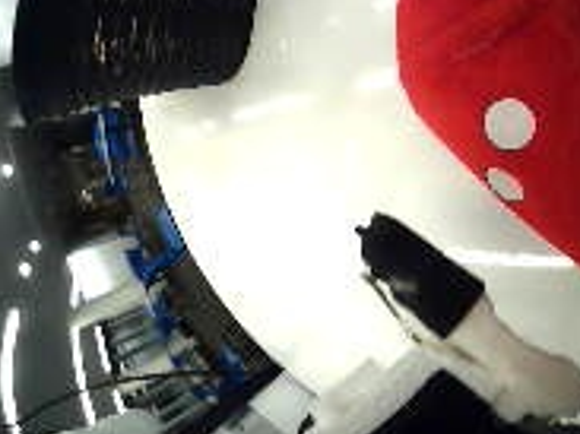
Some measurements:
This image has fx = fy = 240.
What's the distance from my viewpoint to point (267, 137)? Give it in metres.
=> 0.151 metres
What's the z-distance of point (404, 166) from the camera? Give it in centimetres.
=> 9.2 centimetres
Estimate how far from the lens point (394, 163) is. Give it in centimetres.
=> 9.5 centimetres
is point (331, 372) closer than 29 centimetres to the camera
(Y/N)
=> Y
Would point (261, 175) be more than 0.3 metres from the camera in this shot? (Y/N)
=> N
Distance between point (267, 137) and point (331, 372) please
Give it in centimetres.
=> 21.5 centimetres
